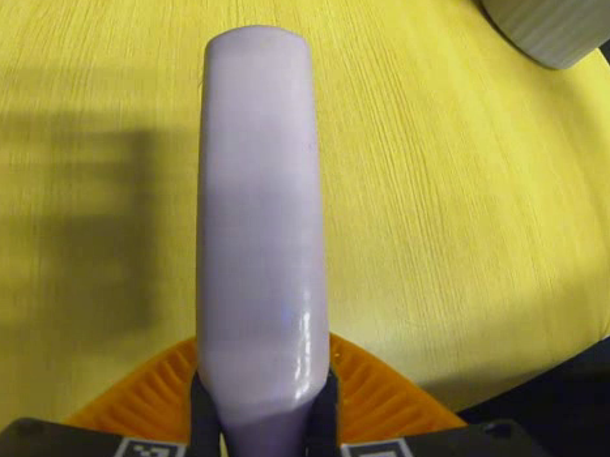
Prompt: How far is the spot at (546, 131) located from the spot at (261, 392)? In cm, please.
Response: 39.3 cm

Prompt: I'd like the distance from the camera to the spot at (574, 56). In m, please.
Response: 0.373 m

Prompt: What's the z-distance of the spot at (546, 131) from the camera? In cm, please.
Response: 36.2 cm

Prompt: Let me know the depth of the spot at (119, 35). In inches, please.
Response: 9.0 in

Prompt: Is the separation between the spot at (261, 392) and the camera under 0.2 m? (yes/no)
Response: Yes

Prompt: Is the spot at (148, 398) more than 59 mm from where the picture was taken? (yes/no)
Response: Yes

